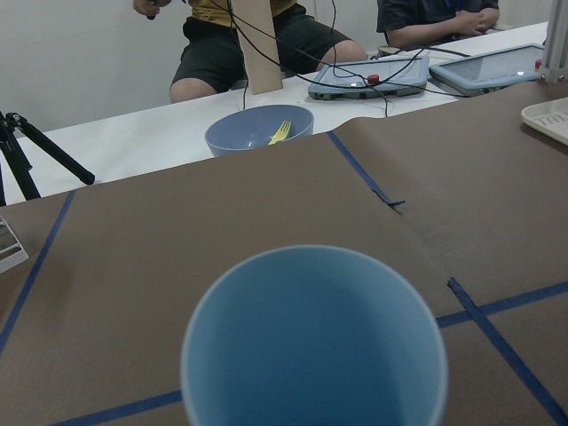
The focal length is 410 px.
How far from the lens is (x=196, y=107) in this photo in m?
1.160

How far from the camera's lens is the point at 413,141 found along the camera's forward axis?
1.888ft

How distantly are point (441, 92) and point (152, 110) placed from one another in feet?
2.611

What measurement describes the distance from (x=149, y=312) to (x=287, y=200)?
0.208 m

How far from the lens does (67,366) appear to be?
1.131 ft

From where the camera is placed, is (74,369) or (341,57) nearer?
(74,369)

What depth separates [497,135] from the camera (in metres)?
0.552

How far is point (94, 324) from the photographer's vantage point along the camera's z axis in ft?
1.245

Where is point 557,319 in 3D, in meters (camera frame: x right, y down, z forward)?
(0.204, 0.078, 0.307)

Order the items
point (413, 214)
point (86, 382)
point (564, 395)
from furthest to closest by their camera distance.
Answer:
point (413, 214) > point (86, 382) > point (564, 395)

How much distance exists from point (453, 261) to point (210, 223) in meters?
0.267

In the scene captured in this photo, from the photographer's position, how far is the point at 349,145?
0.595 m

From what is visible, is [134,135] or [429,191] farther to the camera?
[134,135]

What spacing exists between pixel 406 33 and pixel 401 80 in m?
0.851

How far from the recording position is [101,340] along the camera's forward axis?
36.3 cm

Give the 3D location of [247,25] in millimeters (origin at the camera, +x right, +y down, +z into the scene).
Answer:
(-98, -502, 1088)

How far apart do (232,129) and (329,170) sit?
31.3 centimetres

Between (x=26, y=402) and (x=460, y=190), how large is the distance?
458mm

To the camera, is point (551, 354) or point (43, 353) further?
point (43, 353)

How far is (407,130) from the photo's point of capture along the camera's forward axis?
23.88 inches

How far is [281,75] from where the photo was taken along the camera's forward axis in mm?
1176

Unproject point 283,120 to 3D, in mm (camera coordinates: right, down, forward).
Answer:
(-2, -185, 803)

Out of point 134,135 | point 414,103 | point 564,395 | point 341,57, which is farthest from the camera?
point 341,57
